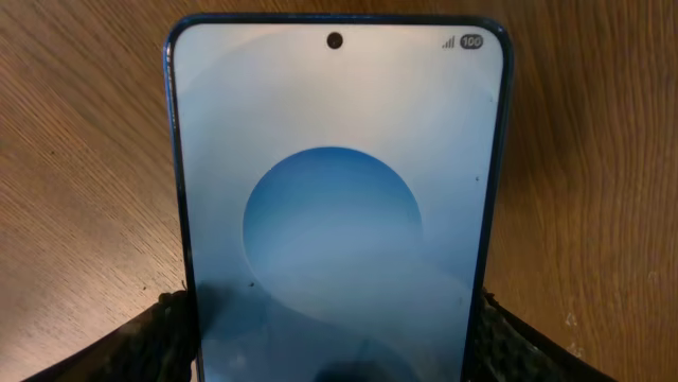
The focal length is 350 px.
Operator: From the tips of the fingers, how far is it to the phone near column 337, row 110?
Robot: About 0.055 metres
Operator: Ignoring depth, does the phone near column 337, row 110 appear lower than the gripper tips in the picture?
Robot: No
